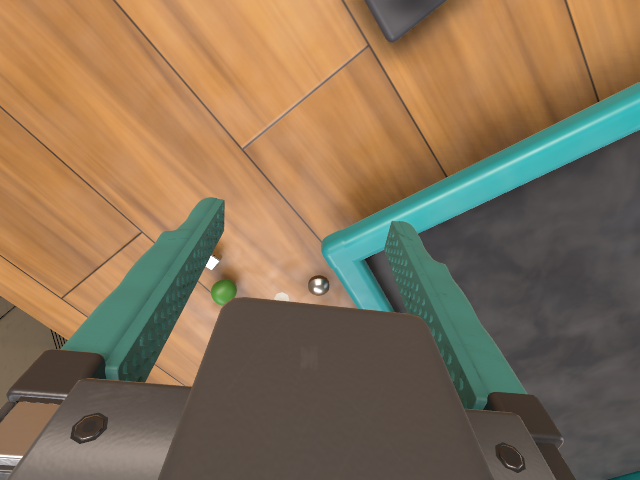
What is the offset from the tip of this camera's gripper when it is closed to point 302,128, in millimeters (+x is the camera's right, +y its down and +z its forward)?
(-10, -93, 138)

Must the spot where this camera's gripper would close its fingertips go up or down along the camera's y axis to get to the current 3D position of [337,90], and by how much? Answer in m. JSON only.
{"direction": "up", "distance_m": 0.121}

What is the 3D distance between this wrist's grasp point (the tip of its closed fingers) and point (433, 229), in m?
0.168

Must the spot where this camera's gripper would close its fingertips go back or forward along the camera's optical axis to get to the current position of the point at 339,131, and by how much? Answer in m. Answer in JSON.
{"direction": "forward", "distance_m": 0.140}

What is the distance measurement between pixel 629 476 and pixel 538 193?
20.03 inches

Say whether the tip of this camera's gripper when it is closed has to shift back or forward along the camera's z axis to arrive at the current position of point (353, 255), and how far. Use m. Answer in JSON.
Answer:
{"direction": "forward", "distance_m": 0.117}

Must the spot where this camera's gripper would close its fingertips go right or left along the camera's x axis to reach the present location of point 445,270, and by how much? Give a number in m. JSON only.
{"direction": "right", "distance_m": 0.054}

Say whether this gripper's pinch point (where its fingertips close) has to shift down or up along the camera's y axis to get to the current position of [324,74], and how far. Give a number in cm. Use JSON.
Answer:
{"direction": "up", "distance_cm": 13.2}

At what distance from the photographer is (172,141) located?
1.015ft

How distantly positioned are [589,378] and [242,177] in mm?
452

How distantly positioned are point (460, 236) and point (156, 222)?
29.6 cm

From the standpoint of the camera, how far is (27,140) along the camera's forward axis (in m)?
0.306

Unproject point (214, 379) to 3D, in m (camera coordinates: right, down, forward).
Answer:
(-0.011, 0.015, 0.037)

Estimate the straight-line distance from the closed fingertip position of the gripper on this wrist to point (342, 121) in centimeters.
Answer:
17.0

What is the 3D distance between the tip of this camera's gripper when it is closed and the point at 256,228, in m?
0.194

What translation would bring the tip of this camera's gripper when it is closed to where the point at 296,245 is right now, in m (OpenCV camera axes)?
(-0.019, 0.013, 0.195)

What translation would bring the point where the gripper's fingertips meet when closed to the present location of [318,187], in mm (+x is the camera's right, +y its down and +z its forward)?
(5, -44, 165)

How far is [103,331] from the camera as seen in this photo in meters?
0.080

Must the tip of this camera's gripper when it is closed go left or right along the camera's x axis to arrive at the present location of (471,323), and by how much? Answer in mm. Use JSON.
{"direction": "right", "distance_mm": 52}

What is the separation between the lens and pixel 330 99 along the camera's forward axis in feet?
0.971
